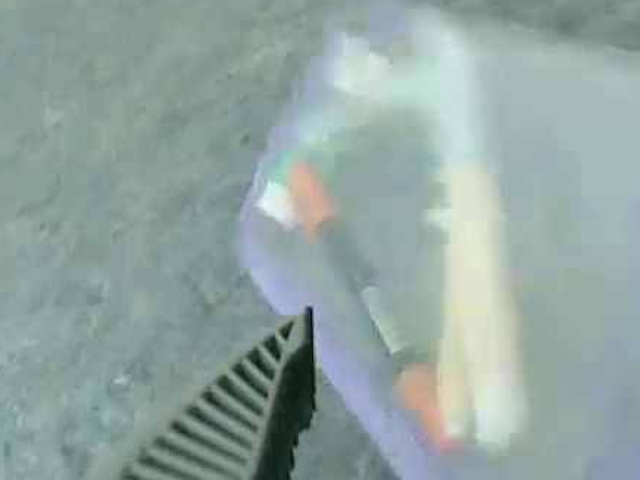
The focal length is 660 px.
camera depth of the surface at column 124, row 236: 0.310 m
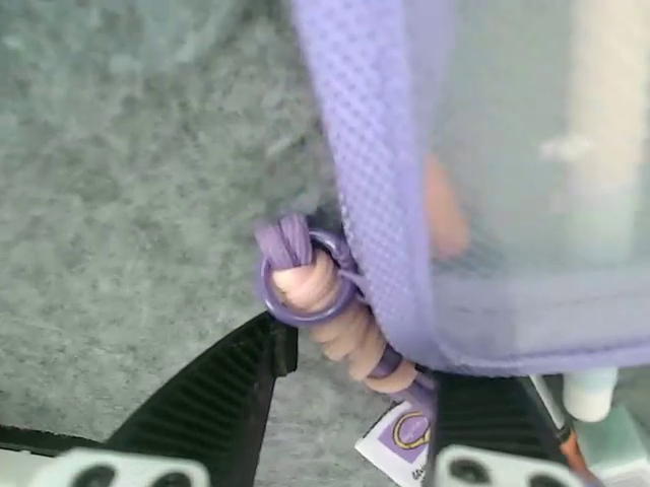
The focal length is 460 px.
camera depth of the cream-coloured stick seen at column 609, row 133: 0.088 m
